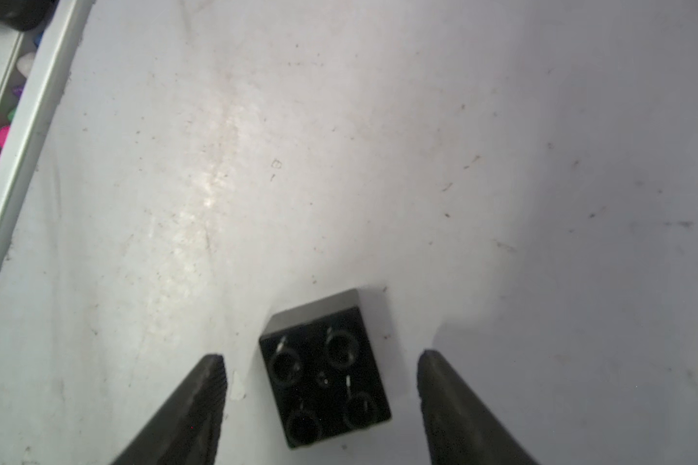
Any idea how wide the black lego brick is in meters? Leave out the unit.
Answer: 0.031
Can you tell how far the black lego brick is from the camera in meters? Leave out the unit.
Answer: 0.096
